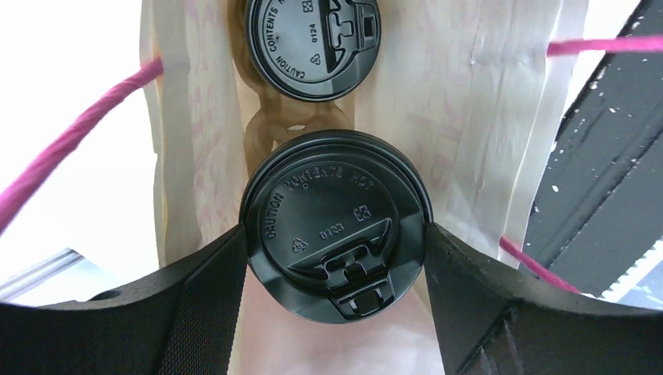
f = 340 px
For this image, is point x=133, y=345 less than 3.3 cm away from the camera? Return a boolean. false
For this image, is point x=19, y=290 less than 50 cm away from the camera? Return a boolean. false
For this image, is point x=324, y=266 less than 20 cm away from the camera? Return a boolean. true
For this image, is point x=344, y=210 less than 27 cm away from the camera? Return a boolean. true
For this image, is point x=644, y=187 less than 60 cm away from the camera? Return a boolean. true
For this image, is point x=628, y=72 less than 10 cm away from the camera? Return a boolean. false
